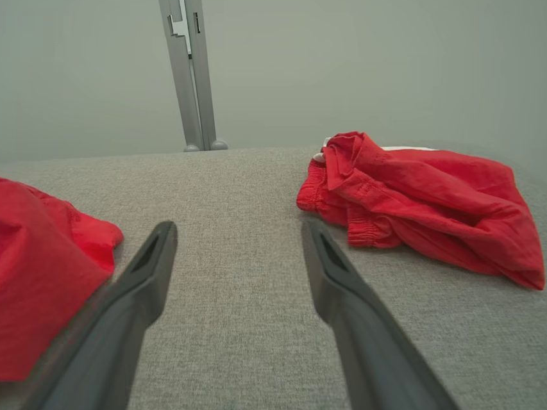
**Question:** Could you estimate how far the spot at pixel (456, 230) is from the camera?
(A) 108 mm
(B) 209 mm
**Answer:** B

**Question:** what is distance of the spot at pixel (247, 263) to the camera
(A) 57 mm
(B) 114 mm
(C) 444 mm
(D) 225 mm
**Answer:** D

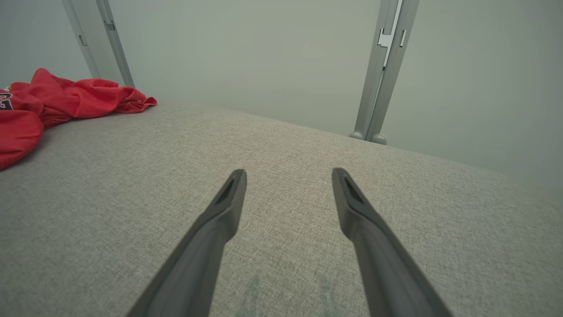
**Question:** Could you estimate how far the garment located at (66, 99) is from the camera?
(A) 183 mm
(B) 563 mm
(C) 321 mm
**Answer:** C

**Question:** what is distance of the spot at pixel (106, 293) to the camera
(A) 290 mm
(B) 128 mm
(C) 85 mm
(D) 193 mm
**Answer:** B

